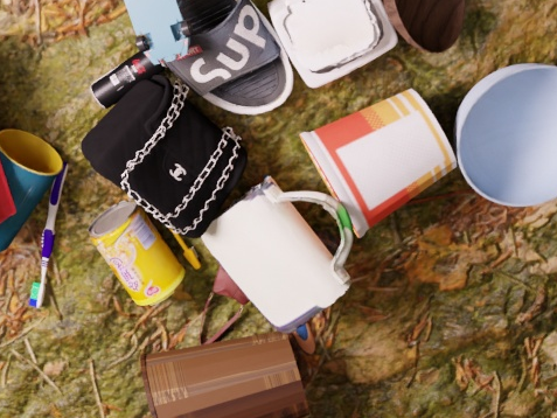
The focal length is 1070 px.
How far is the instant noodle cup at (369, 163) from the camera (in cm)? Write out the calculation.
Endpoints: (328, 187), (439, 124)
Real size: about 13.2 cm
Size in pixels = sqrt((439 - 328)^2 + (187 - 124)^2) = 128 px
Distance from the camera = focal length * real size / size in pixels = 1070 * 13.2 / 128 = 110.3 cm
